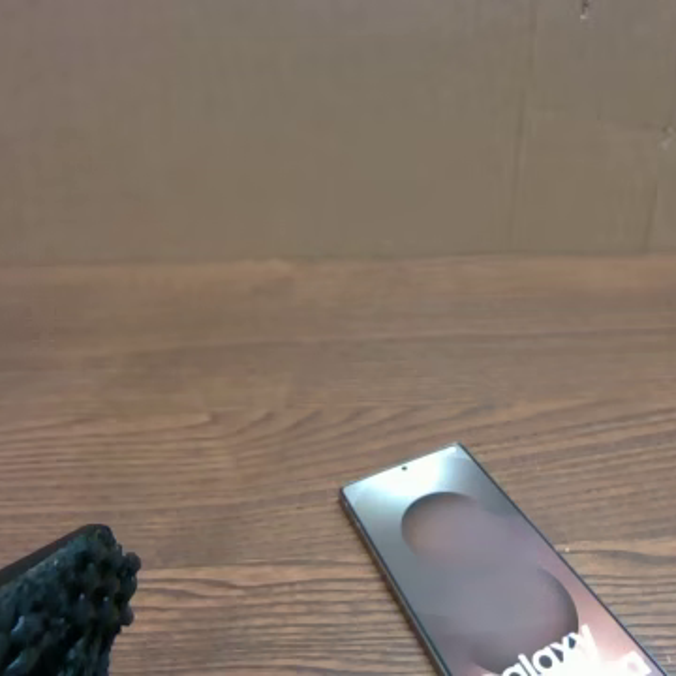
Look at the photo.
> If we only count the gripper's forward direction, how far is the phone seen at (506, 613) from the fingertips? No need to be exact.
Looks like 0.11 metres.
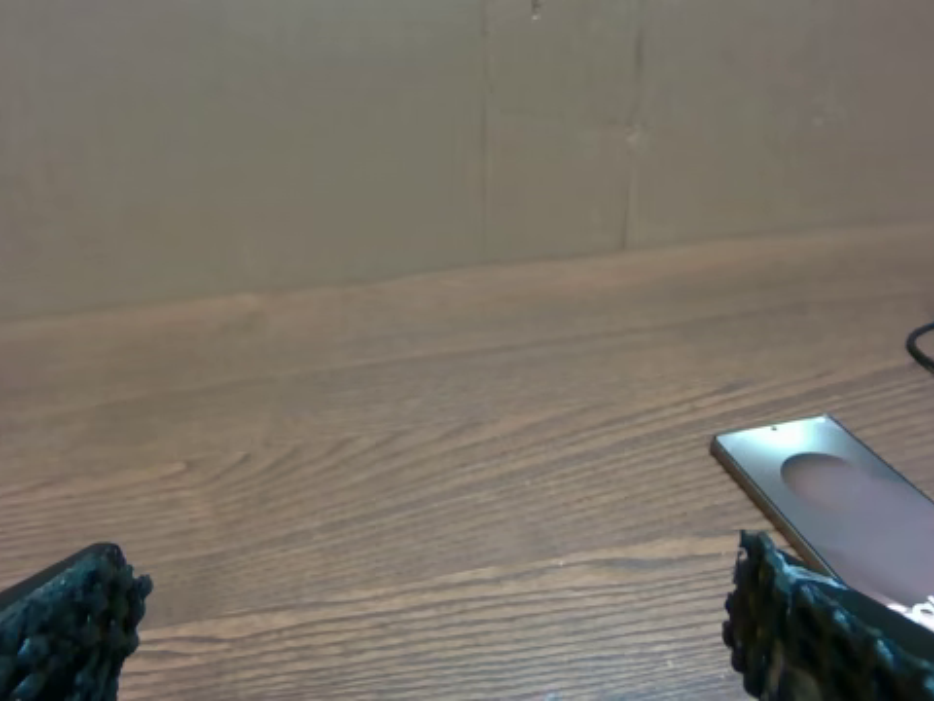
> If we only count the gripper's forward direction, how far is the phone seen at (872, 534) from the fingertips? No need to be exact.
Looks like 0.17 metres.
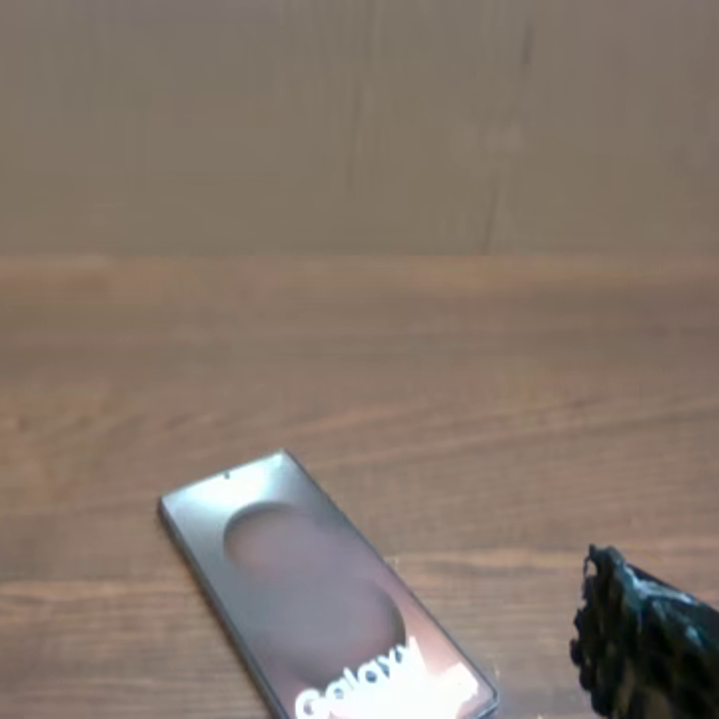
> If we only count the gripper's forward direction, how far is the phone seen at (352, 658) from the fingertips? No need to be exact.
Looks like 0.11 metres.
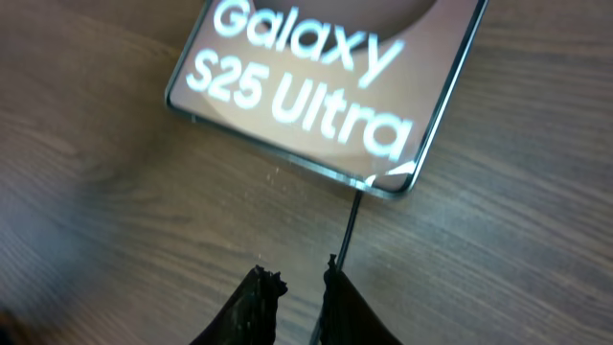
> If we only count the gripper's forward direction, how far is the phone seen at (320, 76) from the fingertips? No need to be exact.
Looks like 0.01 metres.
